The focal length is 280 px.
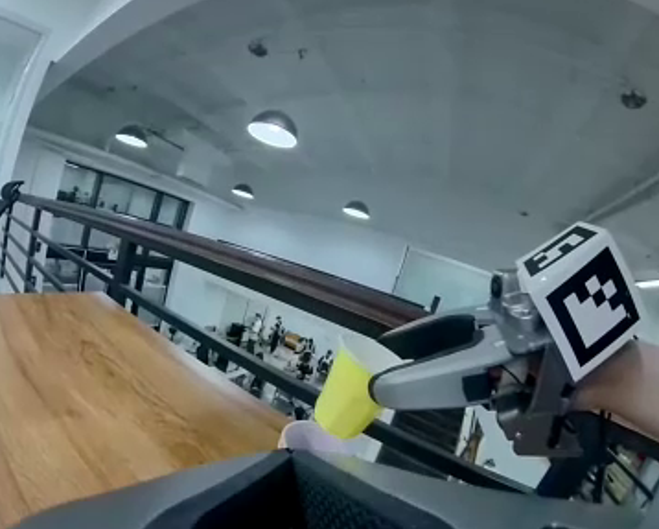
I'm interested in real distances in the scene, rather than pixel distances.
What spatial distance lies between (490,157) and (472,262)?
215.7 cm

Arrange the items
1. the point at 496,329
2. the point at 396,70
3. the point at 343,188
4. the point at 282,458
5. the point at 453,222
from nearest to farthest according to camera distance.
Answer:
the point at 282,458 → the point at 496,329 → the point at 396,70 → the point at 453,222 → the point at 343,188

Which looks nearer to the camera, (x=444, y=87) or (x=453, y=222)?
(x=444, y=87)

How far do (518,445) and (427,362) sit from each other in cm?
10.4

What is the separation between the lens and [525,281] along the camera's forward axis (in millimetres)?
170

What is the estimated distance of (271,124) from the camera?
2.564 metres

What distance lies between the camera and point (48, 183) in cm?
343.5

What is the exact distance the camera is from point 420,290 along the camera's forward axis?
6.033m

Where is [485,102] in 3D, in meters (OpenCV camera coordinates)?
(1.942, -2.049, 3.178)

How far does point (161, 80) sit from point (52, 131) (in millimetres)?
1983

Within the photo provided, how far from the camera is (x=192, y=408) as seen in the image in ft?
1.084

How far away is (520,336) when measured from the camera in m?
0.161

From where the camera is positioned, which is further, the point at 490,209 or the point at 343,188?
the point at 343,188

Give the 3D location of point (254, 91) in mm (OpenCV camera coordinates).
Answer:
(-1040, -2680, 3939)

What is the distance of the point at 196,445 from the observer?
0.264 metres

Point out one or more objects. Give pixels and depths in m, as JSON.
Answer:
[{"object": "yellow cup", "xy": [343, 395], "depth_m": 0.206}, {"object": "pale cup", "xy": [302, 437], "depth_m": 0.257}]

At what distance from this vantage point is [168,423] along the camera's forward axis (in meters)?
0.280

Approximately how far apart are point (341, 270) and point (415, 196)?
2196 millimetres
